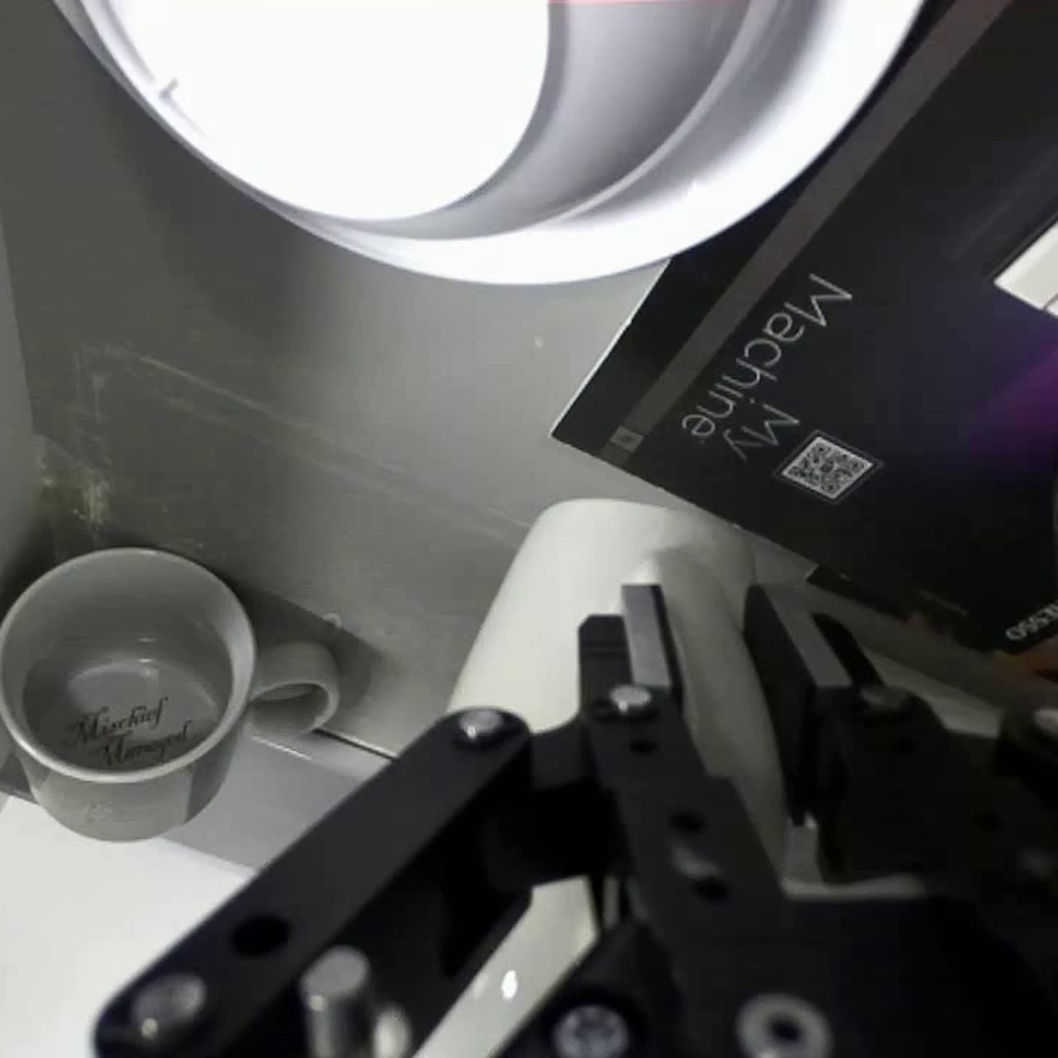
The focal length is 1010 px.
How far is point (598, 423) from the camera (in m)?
0.26
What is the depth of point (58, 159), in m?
0.24
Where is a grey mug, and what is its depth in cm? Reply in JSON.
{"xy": [128, 673], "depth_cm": 44.0}
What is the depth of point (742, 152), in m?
0.18
